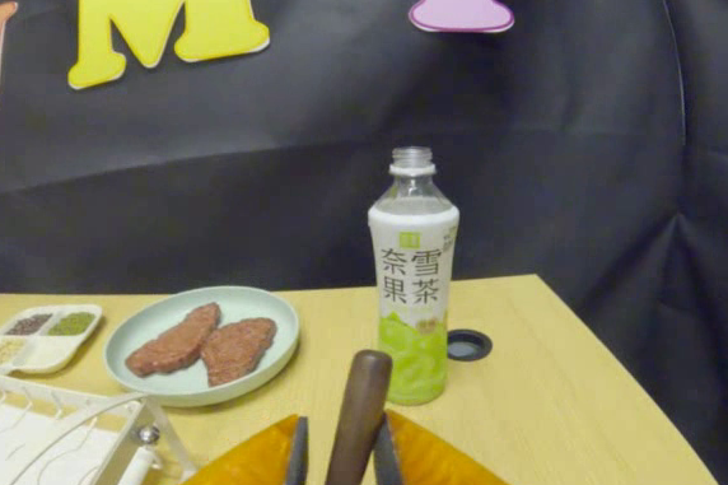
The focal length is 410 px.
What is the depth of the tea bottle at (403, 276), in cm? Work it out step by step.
Real span ≈ 4.9 cm
Edge pixels: (376, 276), (451, 276)
Span in the image = 451 − 376 = 75 px
Depth = focal length × real span / span in the image = 410 × 4.9 / 75 = 26.8 cm
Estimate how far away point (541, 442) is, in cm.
24.0
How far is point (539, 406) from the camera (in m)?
0.281
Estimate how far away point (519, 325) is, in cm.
42.2
